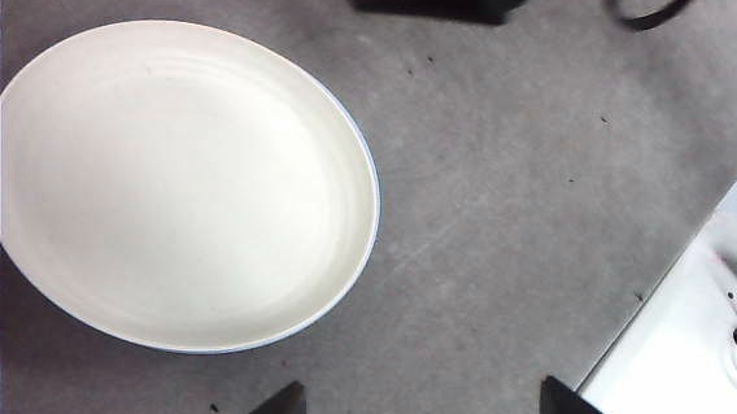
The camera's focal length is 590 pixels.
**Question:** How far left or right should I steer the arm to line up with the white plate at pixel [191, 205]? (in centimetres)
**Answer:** left: 13.4 centimetres

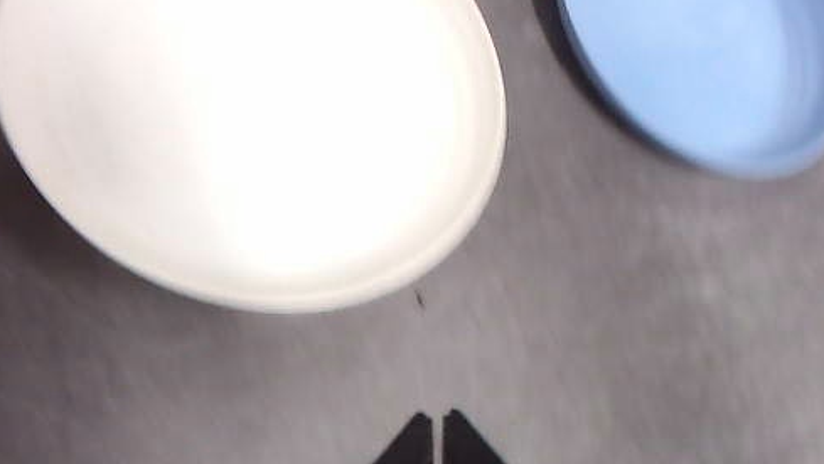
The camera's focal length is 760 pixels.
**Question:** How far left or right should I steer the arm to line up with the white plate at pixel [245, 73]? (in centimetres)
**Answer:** left: 8.3 centimetres

